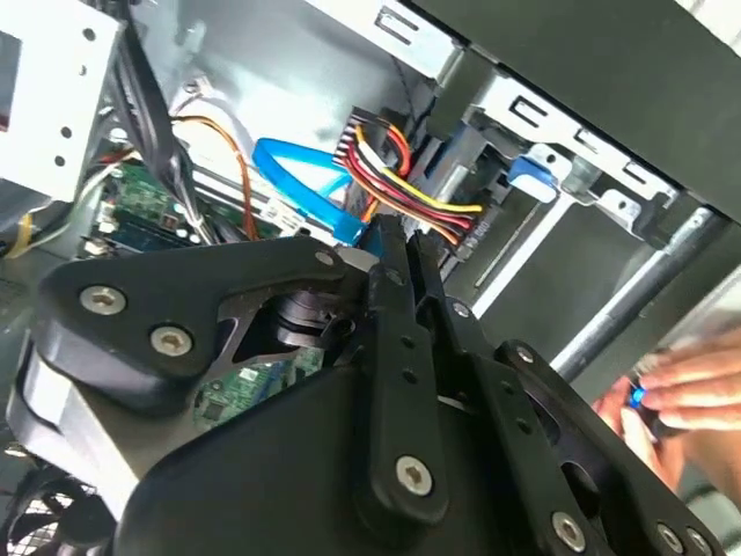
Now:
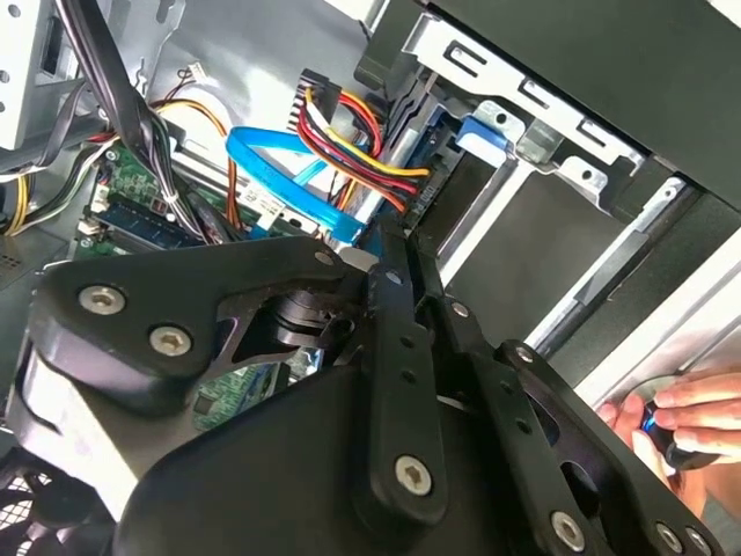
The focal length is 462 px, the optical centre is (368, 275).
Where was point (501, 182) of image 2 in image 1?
[544, 213]
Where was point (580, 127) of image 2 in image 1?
[625, 168]
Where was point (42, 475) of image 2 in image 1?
[59, 495]
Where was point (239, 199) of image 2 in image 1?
[259, 216]
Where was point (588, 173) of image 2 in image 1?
[624, 203]
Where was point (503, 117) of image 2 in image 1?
[552, 158]
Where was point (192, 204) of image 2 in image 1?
[214, 223]
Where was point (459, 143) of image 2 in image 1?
[511, 181]
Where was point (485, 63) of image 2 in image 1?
[546, 115]
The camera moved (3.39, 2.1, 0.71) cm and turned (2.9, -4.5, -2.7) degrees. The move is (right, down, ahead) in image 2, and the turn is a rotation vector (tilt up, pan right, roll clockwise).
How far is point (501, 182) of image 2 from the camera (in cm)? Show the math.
Match in image 1: (544, 213)
Lens distortion: small
Without the rotation = (544, 213) rotated by (-2.9, 4.5, 2.7) degrees = (588, 244)
Disparity in x = 588 − 501 = 87 px
Pixels from centre = 588 − 368 = 220 px
Depth = (focal length × move right − pixels from centre × move ahead) / disparity = (462 × 3.39 − 220 × 0.71) / 87 = (1566.18 − 156.2) / 87 = 1409.98 / 87 = 16.2 cm
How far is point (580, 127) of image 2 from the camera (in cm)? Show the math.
Match in image 1: (625, 168)
Lens distortion: small
Without the rotation = (625, 168) rotated by (-2.9, 4.5, 2.7) degrees = (676, 201)
Disparity in x = 676 − 580 = 96 px
Pixels from centre = 676 − 368 = 308 px
Depth = (focal length × move right − pixels from centre × move ahead) / disparity = (462 × 3.39 − 308 × 0.71) / 96 = (1566.18 − 218.68) / 96 = 1347.5 / 96 = 14.0 cm
